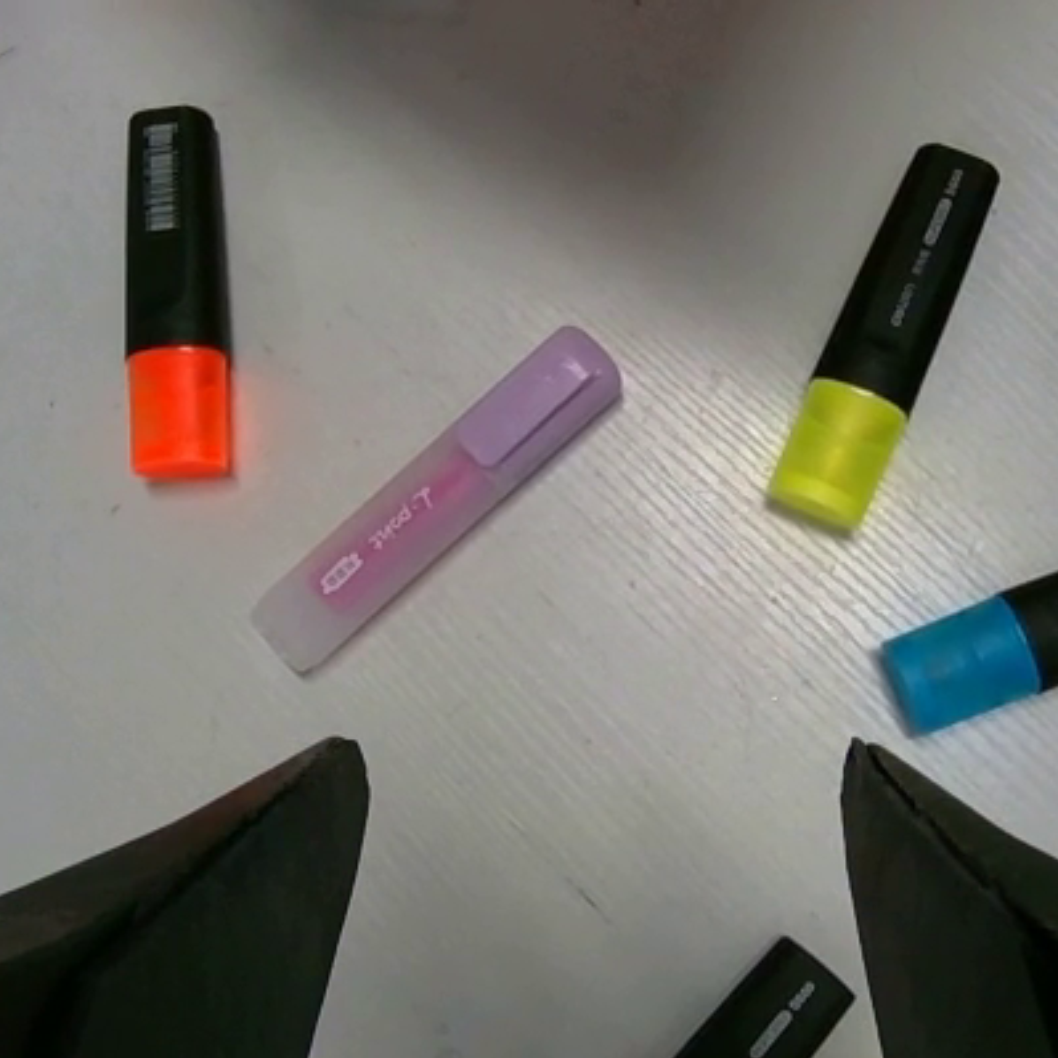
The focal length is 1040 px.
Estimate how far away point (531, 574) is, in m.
0.283
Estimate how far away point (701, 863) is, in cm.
27.4
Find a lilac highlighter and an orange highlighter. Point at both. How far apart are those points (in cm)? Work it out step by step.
Lilac highlighter: pixel (566, 385), depth ≈ 27.1 cm
Orange highlighter: pixel (176, 224), depth ≈ 28.3 cm
Offset across the image ≈ 11.9 cm
Depth offset = 28.3 - 27.1 = 1.2 cm
Total distance = √(offset across the image² + depth offset²) = √(11.9² + 1.2²) = 12.0 cm
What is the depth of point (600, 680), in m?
0.280
